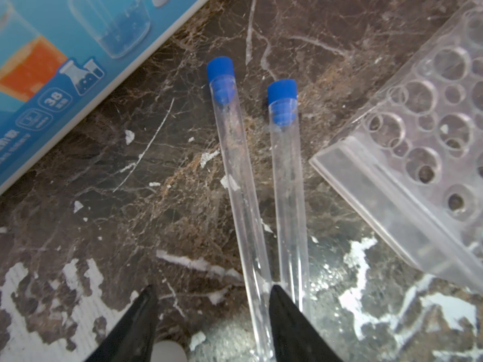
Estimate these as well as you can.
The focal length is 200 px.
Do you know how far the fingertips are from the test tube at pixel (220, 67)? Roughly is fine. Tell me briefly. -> Something like 111 mm.
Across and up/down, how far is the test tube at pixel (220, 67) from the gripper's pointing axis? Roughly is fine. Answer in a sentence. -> The gripper should go 6 mm to the right and 90 mm up.
